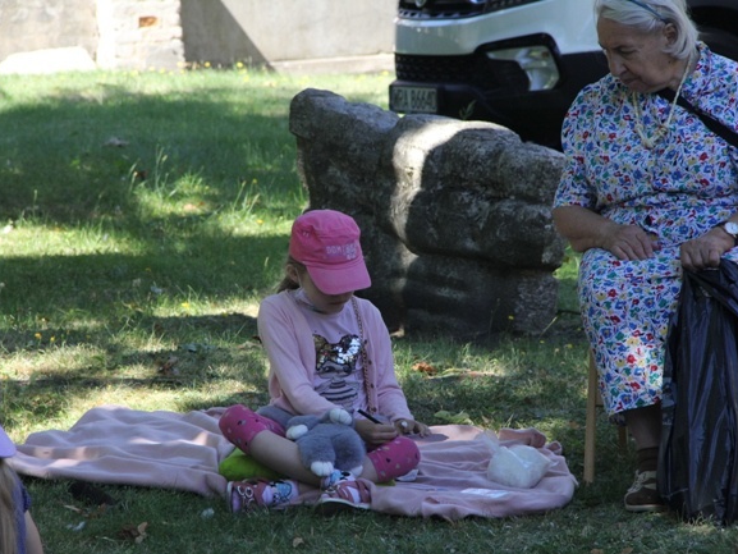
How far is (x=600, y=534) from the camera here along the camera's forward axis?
7.47m

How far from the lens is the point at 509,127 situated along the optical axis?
1572 cm

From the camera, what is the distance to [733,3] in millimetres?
14294

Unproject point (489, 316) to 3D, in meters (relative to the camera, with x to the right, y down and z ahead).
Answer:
(0.57, 0.19, 12.34)

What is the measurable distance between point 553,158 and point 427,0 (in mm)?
5312

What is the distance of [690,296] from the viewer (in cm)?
777

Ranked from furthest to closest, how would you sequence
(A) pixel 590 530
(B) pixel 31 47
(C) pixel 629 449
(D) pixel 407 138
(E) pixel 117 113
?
(B) pixel 31 47, (E) pixel 117 113, (D) pixel 407 138, (C) pixel 629 449, (A) pixel 590 530

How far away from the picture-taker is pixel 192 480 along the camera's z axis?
8.33 metres

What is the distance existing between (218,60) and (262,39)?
0.82m

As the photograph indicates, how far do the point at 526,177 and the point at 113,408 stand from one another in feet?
8.16

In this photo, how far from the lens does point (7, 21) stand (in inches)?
1067

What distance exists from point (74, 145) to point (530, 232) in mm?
8535

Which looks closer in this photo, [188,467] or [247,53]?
[188,467]

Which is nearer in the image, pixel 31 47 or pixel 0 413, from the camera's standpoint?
pixel 0 413

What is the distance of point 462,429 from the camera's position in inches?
373

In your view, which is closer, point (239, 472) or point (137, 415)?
point (239, 472)

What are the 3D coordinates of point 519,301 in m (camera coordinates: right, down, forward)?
(0.70, 0.11, 12.19)

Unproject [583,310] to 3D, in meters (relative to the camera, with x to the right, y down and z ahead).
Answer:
(0.68, 0.11, 8.26)

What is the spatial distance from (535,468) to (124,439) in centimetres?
166

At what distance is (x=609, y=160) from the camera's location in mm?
8432

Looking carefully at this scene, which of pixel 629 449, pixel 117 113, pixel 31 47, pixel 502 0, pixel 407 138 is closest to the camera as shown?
pixel 629 449

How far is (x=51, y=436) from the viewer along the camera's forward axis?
931 centimetres

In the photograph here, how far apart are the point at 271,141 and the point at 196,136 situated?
0.65 meters
